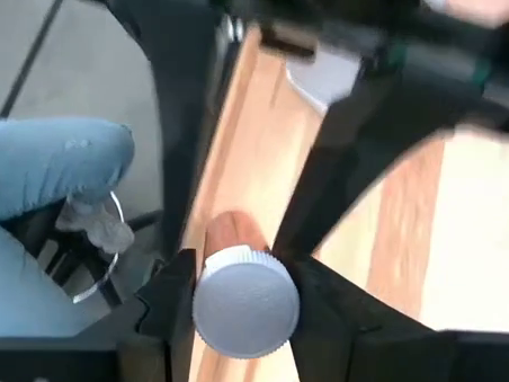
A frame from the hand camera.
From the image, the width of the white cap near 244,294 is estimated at 2.5 cm.
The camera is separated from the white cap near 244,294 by 8.7 cm.
